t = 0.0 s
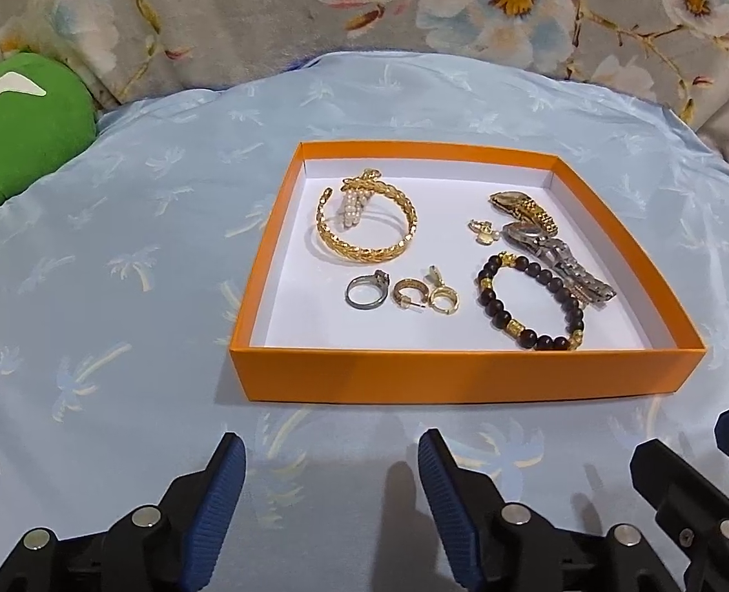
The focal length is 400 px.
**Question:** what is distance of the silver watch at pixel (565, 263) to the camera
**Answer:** roughly 21.0 centimetres

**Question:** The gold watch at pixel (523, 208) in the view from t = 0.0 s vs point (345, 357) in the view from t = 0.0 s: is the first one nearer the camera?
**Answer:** no

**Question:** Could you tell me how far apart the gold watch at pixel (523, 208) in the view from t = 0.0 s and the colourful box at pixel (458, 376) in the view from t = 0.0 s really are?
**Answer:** roughly 16.4 centimetres

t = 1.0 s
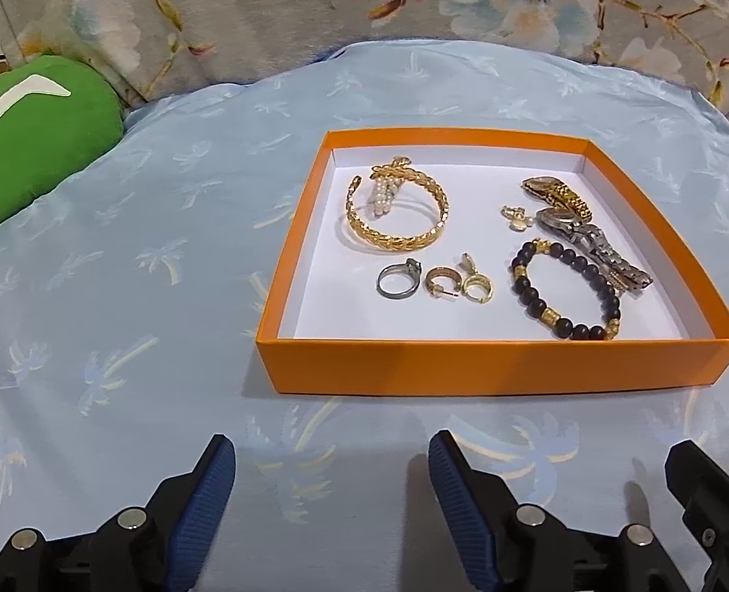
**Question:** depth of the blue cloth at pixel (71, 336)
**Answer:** roughly 18.4 centimetres

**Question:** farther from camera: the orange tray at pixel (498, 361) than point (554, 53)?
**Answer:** no

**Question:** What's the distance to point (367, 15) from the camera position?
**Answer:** roughly 42.9 centimetres

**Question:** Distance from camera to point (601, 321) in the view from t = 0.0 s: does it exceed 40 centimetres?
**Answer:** no

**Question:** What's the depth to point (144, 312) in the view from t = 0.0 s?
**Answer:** roughly 18.9 centimetres

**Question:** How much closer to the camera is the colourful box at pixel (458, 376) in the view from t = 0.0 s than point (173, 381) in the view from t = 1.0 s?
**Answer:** 2.1 centimetres

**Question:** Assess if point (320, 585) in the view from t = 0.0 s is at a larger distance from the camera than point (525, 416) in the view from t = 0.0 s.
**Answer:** no

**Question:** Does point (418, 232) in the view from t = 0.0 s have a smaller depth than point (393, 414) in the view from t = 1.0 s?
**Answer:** no

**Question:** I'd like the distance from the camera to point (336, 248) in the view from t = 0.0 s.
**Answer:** roughly 21.4 centimetres

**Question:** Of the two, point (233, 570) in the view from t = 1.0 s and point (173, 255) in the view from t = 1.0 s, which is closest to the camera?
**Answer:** point (233, 570) in the view from t = 1.0 s

